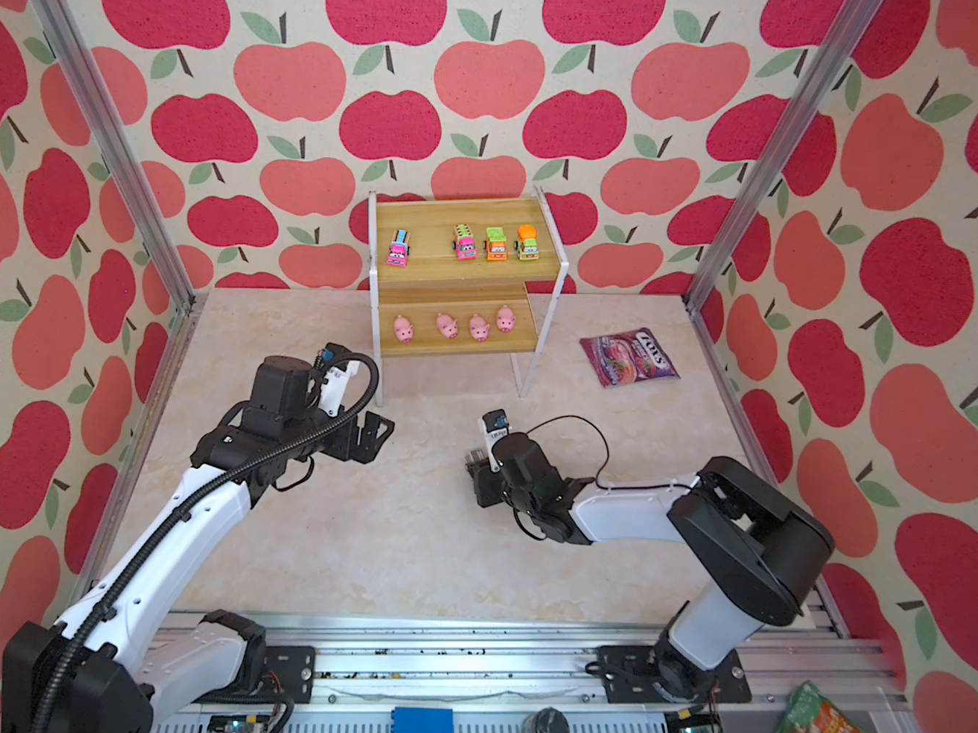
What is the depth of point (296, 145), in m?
1.001
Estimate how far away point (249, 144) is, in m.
0.990
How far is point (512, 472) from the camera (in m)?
0.740
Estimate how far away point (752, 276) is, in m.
1.072
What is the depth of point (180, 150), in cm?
99.3
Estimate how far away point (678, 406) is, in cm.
105.2
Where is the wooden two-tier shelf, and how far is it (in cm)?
(448, 276), 80.1 cm
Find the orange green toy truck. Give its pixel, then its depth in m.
(526, 242), 0.808 m
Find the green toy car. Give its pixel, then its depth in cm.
(497, 250), 80.8 cm
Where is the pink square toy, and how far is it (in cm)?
(447, 326), 93.4 cm
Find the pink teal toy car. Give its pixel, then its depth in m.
(398, 255), 0.799 m
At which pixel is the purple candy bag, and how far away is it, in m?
(627, 356), 1.089 m
